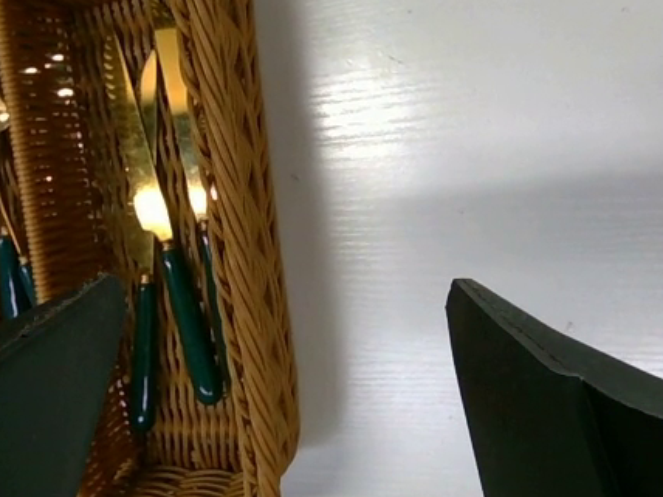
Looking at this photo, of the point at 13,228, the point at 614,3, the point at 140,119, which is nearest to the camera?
the point at 614,3

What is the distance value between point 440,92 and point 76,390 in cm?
20.0

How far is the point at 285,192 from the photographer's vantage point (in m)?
0.295

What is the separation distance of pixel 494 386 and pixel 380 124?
0.589 ft

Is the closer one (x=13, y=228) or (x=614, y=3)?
(x=614, y=3)

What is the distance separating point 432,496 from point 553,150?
0.177 m

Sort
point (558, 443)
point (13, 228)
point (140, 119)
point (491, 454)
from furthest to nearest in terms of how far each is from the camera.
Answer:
point (13, 228) → point (140, 119) → point (491, 454) → point (558, 443)

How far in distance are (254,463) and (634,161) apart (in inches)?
7.93

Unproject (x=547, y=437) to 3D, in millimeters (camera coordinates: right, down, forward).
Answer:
(31, 27, 91)

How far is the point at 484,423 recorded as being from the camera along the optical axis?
124mm

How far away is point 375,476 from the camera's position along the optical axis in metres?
0.315

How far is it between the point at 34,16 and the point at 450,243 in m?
0.219

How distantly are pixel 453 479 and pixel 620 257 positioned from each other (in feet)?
0.434

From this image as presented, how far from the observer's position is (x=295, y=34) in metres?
0.276

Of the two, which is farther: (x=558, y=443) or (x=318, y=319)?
(x=318, y=319)

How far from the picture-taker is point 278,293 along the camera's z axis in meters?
0.294

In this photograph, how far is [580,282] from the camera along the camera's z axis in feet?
0.875

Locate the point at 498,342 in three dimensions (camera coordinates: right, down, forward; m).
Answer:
(0.030, 0.017, 0.113)

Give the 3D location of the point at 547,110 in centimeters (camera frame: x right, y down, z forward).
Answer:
(9.0, -5.8, 25.5)

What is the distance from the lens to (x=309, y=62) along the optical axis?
27.7 centimetres

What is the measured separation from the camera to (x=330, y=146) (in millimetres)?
283

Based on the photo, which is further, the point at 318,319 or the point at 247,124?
the point at 318,319

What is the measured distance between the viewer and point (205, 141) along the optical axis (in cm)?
23.6
